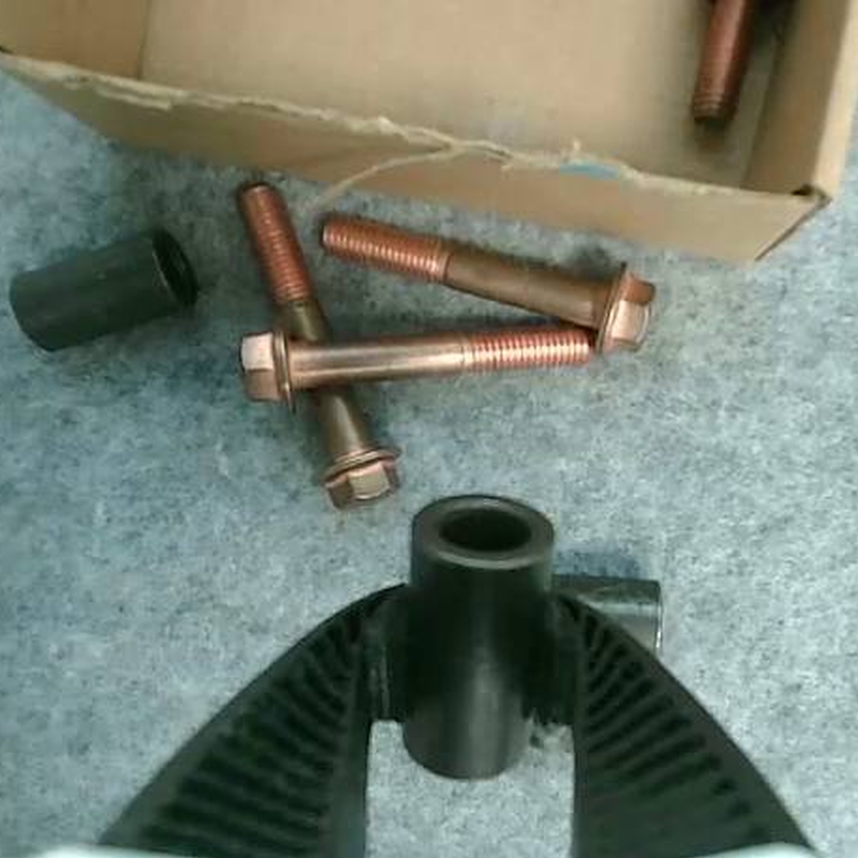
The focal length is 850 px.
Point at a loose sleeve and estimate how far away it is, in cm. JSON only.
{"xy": [100, 288], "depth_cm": 18.5}
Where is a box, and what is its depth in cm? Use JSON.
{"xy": [460, 170], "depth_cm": 16.1}
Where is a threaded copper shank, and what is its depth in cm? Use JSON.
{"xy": [719, 55], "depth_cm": 18.6}
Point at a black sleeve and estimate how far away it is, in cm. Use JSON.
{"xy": [471, 680], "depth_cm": 11.0}
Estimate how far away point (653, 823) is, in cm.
8.3
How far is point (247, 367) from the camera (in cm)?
17.4
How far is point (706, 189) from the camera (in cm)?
14.7
